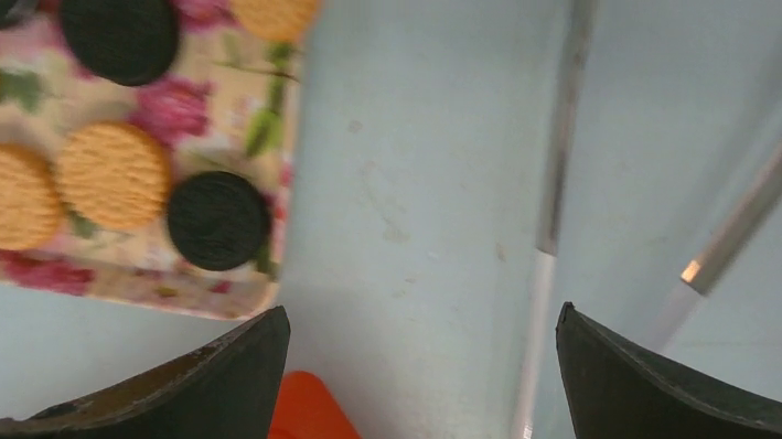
Question: Taking max over x of the image's centre point and the black cookie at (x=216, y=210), which would be picked, the object or the centre?
A) the object B) the centre
Answer: B

Question: Should a planner that only sees the left half of the picture be able to grasp the floral tray at (x=218, y=109)?
A) no B) yes
Answer: B

